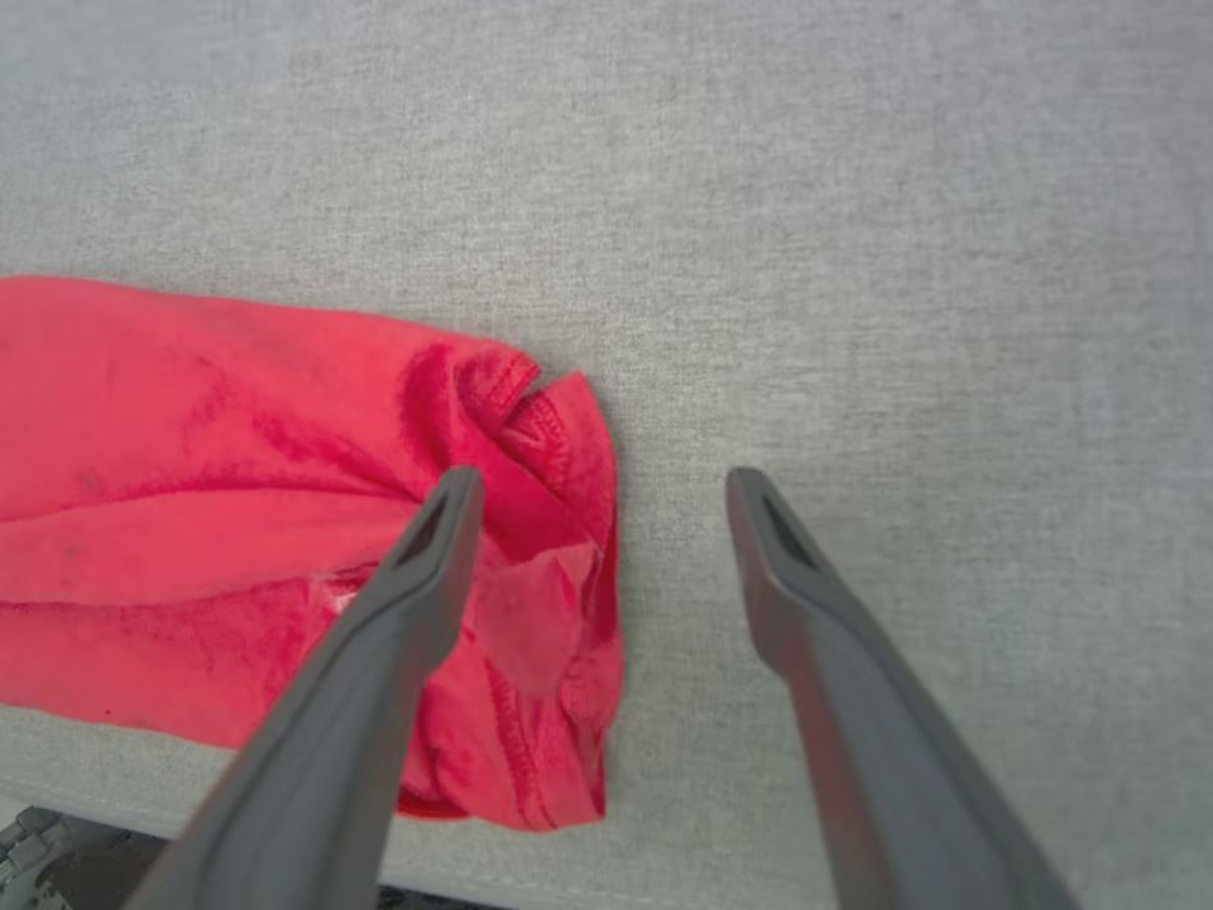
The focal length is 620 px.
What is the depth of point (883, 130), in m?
0.155
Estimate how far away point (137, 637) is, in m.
0.171
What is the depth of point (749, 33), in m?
0.166
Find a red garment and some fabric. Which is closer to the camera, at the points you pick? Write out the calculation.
Red garment: pixel (120, 469), depth: about 17.4 cm
Fabric: pixel (950, 257), depth: about 14.7 cm
Comparison: 14.7 < 17.4
Closer: fabric
